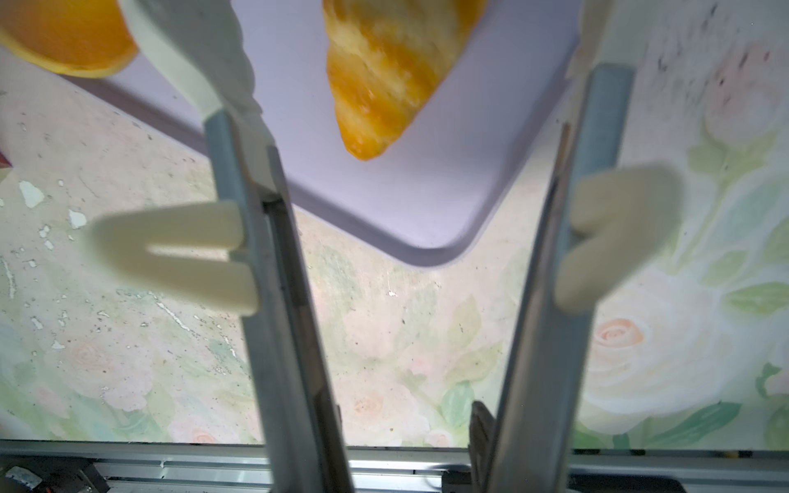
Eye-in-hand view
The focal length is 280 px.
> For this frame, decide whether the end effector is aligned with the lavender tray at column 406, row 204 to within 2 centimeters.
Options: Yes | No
No
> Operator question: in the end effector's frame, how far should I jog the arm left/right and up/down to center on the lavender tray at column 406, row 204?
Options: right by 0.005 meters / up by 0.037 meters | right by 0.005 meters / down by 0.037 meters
right by 0.005 meters / up by 0.037 meters
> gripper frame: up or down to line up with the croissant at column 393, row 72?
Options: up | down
up
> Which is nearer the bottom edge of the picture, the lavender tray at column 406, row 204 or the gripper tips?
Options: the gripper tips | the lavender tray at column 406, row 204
the gripper tips
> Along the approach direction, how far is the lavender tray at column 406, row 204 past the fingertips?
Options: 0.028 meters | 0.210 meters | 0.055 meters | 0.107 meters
0.107 meters
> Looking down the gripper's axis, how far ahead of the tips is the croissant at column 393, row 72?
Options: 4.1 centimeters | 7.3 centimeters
7.3 centimeters
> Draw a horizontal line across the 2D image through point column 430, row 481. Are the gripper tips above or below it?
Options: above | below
above
